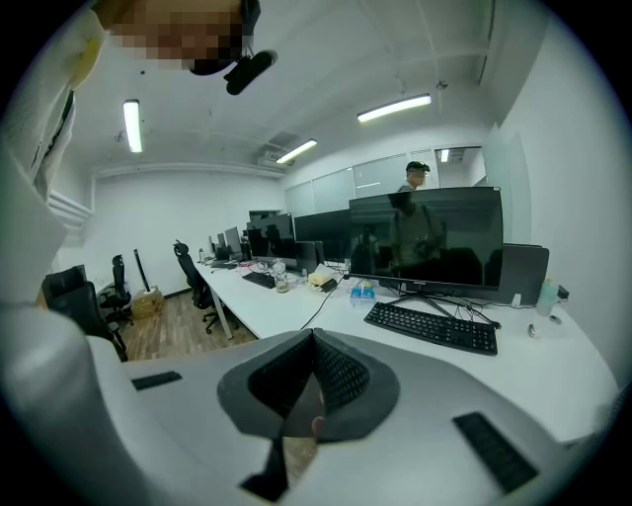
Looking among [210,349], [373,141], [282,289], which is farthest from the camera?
[373,141]

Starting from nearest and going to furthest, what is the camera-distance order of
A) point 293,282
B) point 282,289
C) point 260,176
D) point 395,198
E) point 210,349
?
point 395,198, point 282,289, point 293,282, point 210,349, point 260,176

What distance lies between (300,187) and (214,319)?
3.747 m

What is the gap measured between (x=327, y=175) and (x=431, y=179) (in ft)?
7.413

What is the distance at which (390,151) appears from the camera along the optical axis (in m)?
2.336

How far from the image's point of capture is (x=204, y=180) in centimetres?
282.9

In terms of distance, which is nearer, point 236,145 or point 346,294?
point 346,294

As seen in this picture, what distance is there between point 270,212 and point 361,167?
303.5 centimetres

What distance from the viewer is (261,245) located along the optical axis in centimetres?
119.9

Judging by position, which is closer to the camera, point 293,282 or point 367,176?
point 293,282

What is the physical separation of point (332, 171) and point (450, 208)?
11.061 feet

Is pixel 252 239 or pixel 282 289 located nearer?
pixel 282 289

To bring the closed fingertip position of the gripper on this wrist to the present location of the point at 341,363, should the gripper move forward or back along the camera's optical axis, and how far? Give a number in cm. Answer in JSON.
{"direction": "back", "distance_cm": 3.2}

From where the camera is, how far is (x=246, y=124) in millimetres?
2400

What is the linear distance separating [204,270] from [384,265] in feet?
6.388

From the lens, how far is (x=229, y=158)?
3.076m

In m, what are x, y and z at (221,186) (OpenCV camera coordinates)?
(-2.327, -1.718, 3.161)

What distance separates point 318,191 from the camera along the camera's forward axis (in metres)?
3.629

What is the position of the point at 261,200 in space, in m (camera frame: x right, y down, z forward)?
(-1.566, -1.600, 4.037)

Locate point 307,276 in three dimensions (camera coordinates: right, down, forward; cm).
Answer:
(-5.4, 15.2, 106.3)

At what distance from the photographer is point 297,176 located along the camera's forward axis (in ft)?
12.962

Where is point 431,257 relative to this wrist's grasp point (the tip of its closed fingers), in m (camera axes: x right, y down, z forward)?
(0.432, -0.045, 0.359)

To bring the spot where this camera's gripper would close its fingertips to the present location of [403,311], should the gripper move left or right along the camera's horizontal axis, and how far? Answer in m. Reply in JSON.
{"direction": "right", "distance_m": 0.327}

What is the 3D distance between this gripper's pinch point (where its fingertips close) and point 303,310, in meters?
0.556

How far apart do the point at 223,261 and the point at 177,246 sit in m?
0.685

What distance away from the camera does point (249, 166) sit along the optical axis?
325.4 centimetres

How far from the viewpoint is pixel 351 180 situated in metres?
3.019
